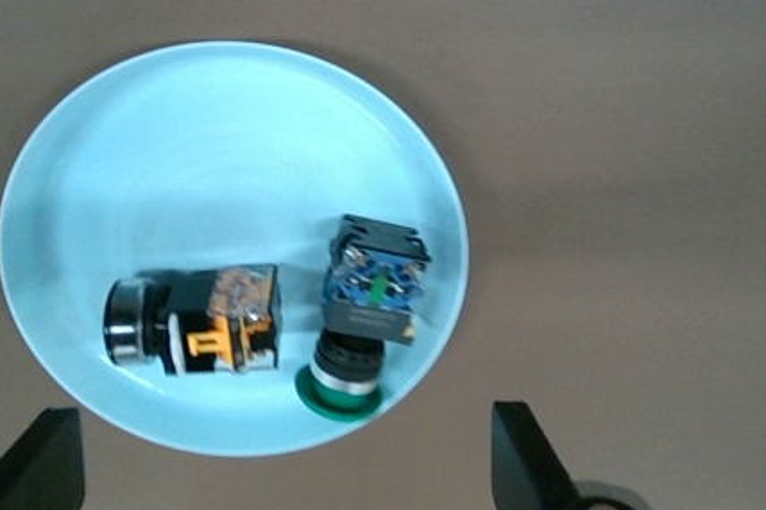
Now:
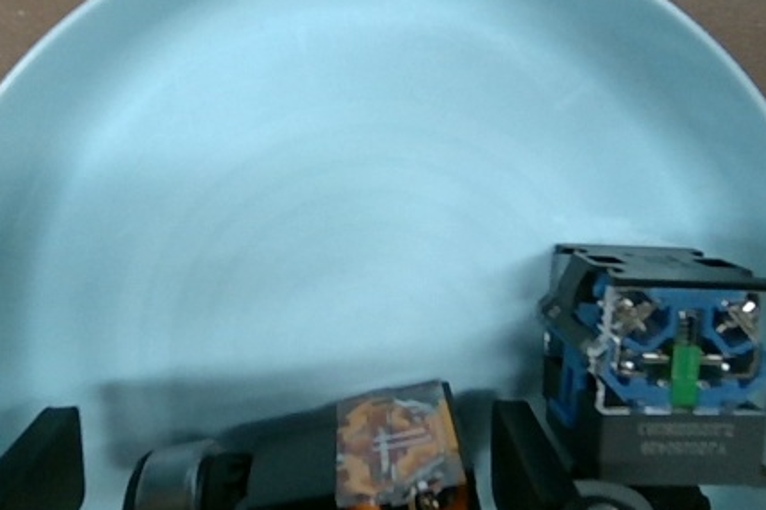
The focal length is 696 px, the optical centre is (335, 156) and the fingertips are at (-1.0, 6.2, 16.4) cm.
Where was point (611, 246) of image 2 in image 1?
[372, 220]
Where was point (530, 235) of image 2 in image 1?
[334, 207]
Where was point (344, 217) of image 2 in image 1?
[237, 180]
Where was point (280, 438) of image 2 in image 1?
[186, 282]
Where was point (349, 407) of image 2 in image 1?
[224, 271]
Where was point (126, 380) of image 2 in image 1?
[108, 244]
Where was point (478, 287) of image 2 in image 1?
[300, 227]
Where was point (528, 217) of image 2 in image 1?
[333, 198]
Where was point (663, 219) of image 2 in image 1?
[403, 210]
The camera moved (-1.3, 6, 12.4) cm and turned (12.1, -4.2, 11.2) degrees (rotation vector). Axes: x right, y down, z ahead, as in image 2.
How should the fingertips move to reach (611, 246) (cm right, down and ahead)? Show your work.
Same point in image 1: (372, 220)
Lens distortion: small
With the camera's turn undone = (372, 220) rotated by (-12.1, 4.2, -11.2) degrees = (453, 359)
Disparity in x = 453 - 611 = -158 px
Pixels from centre = 453 - 335 = 118 px
Depth = (focal length · move right - pixels from centre · move ahead) / disparity = (696 · (-1.3) - 118 · 12.4) / (-158) = (-904.8 - 1463.2) / (-158) = -2368 / (-158) = 15.0 cm
Right of the camera = (x - centre x) · depth / focal length = (611 - 335) · 15.0 / 696 = 5.9 cm
Down from the camera = (y - centre y) · depth / focal length = (246 - 156) · 15.0 / 696 = 1.9 cm
Offset = (right, down, depth) - fingertips = (5.9, 1.9, 15.0) - (-1.0, 6.2, 16.4) = (6.9, -4.3, -1.4) cm
If I closed now, would that point be between the fingertips? no
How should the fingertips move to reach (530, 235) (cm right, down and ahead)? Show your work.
Same point in image 1: (334, 207)
Lens distortion: small
With the camera's turn undone = (334, 207) rotated by (-12.1, 4.2, -11.2) degrees = (411, 353)
Disparity in x = 411 - 530 = -119 px
Pixels from centre = 411 - 335 = 76 px
Depth = (focal length · move right - pixels from centre · move ahead) / disparity = (696 · (-1.3) - 76 · 12.4) / (-119) = (-904.8 - 942.4) / (-119) = -1847.2 / (-119) = 15.5 cm
Right of the camera = (x - centre x) · depth / focal length = (530 - 335) · 15.5 / 696 = 4.3 cm
Down from the camera = (y - centre y) · depth / focal length = (235 - 156) · 15.5 / 696 = 1.8 cm
Offset = (right, down, depth) - fingertips = (4.3, 1.8, 15.5) - (-1.0, 6.2, 16.4) = (5.3, -4.4, -0.9) cm
If I closed now, would that point be between the fingertips? no
